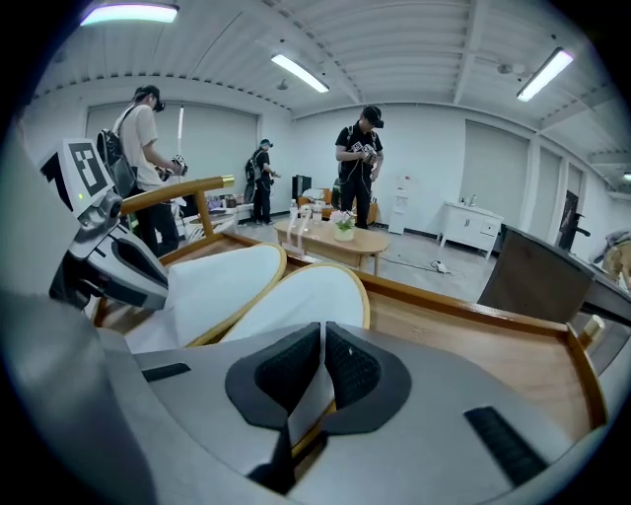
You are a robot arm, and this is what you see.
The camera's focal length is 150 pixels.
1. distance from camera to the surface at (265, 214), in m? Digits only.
2.982
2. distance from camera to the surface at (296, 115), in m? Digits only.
3.047
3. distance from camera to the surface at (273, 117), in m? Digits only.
2.774
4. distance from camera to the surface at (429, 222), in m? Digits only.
2.578
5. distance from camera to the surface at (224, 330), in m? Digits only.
0.118
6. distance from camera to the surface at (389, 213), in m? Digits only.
2.953
